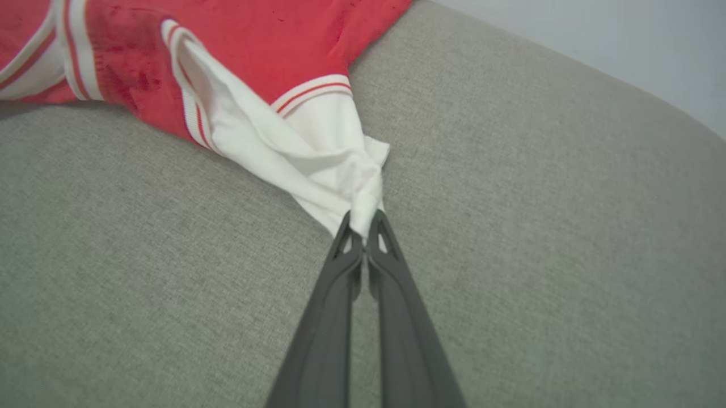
farther target (the surface at column 267, row 49, the surface at column 166, row 254) ... The surface at column 267, row 49
estimated depth of the surface at column 575, row 238 ... 175 millimetres
camera range to the surface at column 226, row 185 ... 161 millimetres
the surface at column 533, row 73 depth estimate ... 256 millimetres
the surface at column 418, row 256 z-depth ... 156 millimetres
estimated depth of the surface at column 650, row 349 ... 150 millimetres
Euclidean the surface at column 226, row 185–the surface at column 575, row 238 ... 220 millimetres
